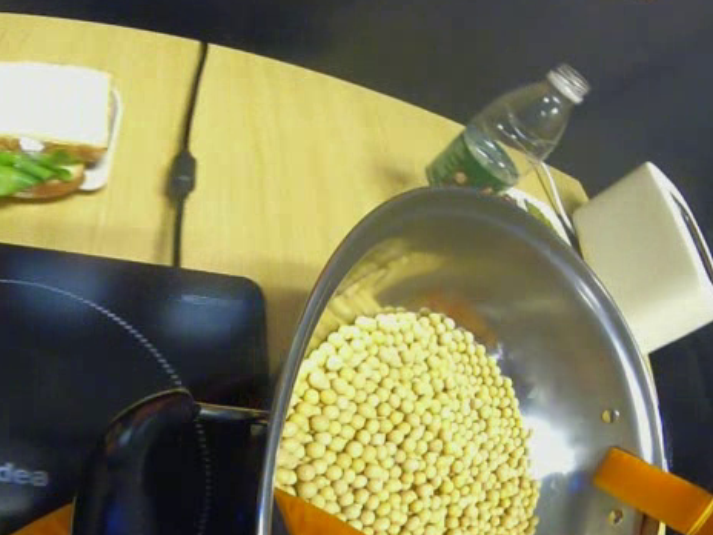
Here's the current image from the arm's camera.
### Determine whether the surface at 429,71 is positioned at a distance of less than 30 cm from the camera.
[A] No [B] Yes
A

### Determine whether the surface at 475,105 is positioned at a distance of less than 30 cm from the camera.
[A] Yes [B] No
B

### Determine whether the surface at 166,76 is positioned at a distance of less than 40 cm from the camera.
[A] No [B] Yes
B

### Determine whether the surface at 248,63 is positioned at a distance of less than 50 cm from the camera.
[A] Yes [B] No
A

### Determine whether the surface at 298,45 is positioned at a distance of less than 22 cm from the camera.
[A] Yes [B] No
B

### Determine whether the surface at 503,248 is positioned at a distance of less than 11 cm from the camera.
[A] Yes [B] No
B

